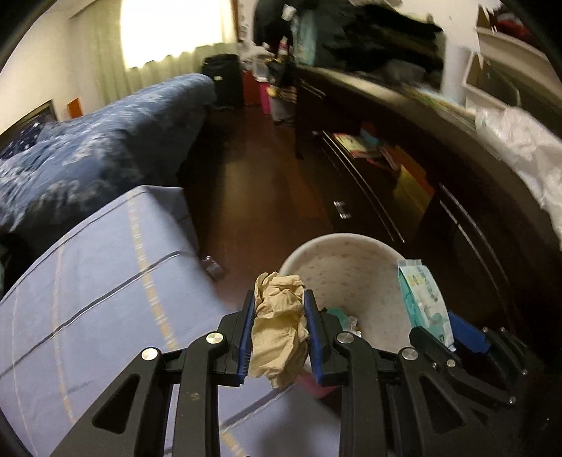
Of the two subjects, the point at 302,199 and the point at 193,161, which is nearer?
the point at 302,199

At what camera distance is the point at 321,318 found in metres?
0.089

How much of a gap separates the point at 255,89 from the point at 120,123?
2.205m

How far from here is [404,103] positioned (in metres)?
0.312

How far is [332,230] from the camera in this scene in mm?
923

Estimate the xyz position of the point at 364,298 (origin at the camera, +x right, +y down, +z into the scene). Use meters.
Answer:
(0.170, 0.139, 0.401)

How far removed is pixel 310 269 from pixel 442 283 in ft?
0.785

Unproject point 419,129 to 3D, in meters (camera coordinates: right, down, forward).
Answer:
(0.242, -0.178, 0.294)

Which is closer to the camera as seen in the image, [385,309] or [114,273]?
[114,273]

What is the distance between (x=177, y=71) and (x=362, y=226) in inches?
114.62

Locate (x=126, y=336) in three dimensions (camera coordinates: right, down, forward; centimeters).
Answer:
(-13.8, 9.4, 14.0)

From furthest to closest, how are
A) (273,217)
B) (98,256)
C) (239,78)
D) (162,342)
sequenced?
(239,78) > (273,217) > (98,256) > (162,342)

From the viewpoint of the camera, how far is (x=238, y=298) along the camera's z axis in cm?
71.5

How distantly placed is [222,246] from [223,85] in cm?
211.1

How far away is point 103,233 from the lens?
9.13 inches

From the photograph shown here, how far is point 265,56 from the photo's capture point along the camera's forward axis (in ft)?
5.302

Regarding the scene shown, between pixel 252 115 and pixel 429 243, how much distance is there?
7.462 ft

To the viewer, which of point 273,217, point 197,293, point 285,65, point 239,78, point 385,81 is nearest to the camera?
point 197,293

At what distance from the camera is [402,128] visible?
0.345 metres

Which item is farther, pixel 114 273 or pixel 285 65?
pixel 285 65

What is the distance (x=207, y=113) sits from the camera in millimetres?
1618

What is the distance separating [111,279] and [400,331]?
42.3 centimetres

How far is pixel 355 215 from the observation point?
2.092 feet
